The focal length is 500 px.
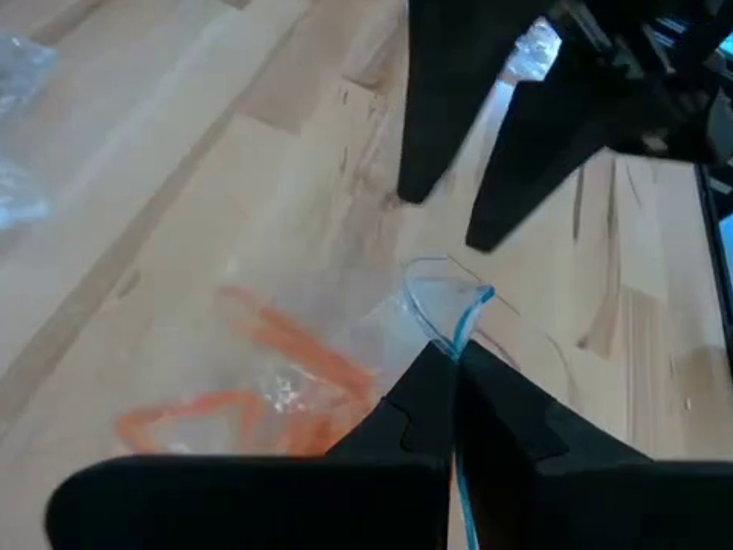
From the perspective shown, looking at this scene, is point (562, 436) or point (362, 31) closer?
point (562, 436)

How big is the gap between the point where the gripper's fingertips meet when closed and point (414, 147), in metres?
0.071

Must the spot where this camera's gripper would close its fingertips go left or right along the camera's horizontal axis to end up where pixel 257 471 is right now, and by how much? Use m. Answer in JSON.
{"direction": "left", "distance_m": 0.026}

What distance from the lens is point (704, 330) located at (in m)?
0.363

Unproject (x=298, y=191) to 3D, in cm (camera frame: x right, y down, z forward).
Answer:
(-4.3, -5.4, 32.5)

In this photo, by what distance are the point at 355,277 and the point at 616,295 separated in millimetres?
201

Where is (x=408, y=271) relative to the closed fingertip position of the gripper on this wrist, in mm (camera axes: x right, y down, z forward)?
(9, -22, 207)

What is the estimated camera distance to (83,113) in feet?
1.018

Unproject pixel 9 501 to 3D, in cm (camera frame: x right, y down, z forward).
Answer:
(-14.0, 8.9, 20.3)

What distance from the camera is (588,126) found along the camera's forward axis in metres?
0.158

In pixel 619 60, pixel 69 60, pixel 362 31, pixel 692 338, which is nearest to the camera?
pixel 619 60

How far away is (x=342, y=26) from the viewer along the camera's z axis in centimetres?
43.4

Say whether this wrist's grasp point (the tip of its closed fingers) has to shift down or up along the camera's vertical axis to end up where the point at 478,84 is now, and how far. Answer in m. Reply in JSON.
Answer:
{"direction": "up", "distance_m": 0.074}

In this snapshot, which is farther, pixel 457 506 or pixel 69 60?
pixel 69 60

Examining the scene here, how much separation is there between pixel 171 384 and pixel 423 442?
208 mm

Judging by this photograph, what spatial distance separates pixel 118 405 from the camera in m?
0.231

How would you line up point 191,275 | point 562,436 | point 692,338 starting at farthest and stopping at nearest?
point 692,338
point 191,275
point 562,436

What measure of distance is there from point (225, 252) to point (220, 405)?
0.088 metres

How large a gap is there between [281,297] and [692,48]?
0.608 metres

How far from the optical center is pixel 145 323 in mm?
254

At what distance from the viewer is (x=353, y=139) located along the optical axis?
36.4 centimetres

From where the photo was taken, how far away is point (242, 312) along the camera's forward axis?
0.888 ft

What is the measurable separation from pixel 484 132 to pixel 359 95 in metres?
0.110

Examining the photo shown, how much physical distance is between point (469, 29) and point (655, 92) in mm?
66

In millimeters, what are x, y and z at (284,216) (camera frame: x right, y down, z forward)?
(-50, -36, 311)

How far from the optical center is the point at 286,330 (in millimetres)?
272

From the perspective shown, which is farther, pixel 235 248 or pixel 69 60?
pixel 69 60
